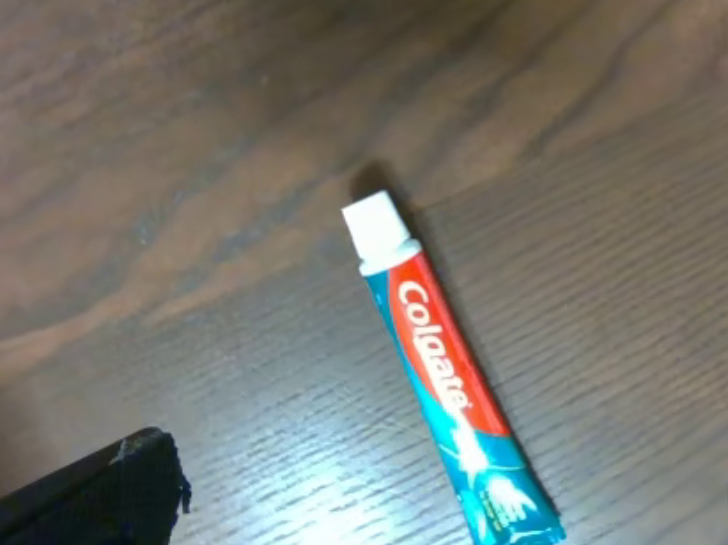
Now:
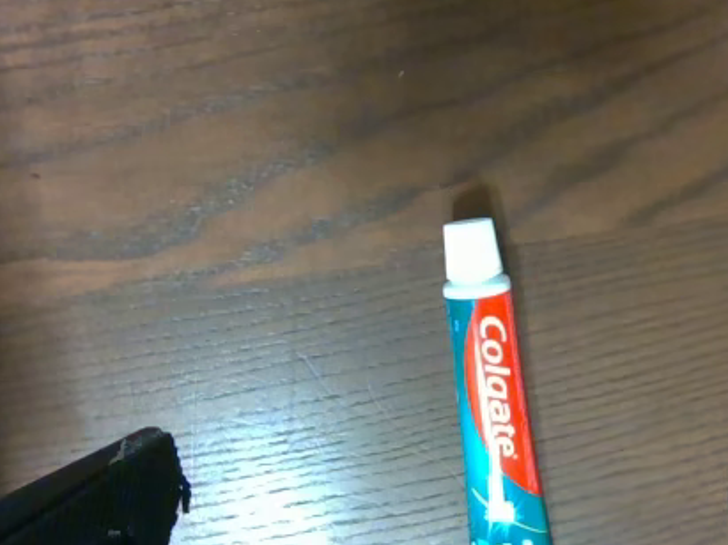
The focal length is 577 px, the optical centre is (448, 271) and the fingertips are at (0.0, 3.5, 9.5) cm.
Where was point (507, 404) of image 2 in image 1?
[447, 358]
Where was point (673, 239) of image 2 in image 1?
[570, 162]
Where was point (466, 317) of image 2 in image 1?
[385, 289]
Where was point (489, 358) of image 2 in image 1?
[417, 320]
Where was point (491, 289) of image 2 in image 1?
[401, 256]
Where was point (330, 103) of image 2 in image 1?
[207, 124]
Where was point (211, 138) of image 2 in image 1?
[107, 188]
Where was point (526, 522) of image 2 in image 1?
[501, 463]
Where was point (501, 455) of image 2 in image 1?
[457, 407]
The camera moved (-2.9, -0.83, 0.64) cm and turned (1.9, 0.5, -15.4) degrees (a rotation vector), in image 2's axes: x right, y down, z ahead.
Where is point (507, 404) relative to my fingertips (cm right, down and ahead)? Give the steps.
Same point in image 1: (447, 358)
Lens distortion: small
With the camera's turn undone = (447, 358) rotated by (-1.9, -0.5, 15.4) degrees = (416, 373)
Shift in x = 416 - 507 = -91 px
Pixels from centre = 416 - 448 = -32 px
Depth = (focal length * move right - pixels from centre * move ahead) / shift = (577 * (-2.9) - (-32) * 0.64) / (-91) = (-1673.3 - (-20.48)) / (-91) = -1652.82 / (-91) = 18.2 cm
Right of the camera = (x - centre x) * depth / focal length = (507 - 448) * 18.2 / 577 = 1.9 cm
Down from the camera = (y - centre y) * depth / focal length = (404 - 271) * 18.2 / 577 = 4.2 cm
From the fingertips = (right, down, depth) - fingertips = (1.9, 4.2, 18.2) - (0.0, 3.5, 9.5) = (1.9, 0.7, 8.7) cm
Between the fingers? no
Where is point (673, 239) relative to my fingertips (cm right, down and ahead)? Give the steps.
Same point in image 1: (570, 162)
Lens distortion: small
With the camera's turn undone = (570, 162) rotated by (-1.9, -0.5, 15.4) degrees = (586, 217)
Shift in x = 586 - 673 = -87 px
Pixels from centre = 586 - 448 = 138 px
Depth = (focal length * move right - pixels from centre * move ahead) / shift = (577 * (-2.9) - 138 * 0.64) / (-87) = (-1673.3 - 88.32) / (-87) = -1761.62 / (-87) = 20.2 cm
Right of the camera = (x - centre x) * depth / focal length = (673 - 448) * 20.2 / 577 = 7.9 cm
Down from the camera = (y - centre y) * depth / focal length = (239 - 271) * 20.2 / 577 = -1.1 cm
From the fingertips = (right, down, depth) - fingertips = (7.9, -1.1, 20.2) - (0.0, 3.5, 9.5) = (7.9, -4.6, 10.7) cm
Between the fingers? no
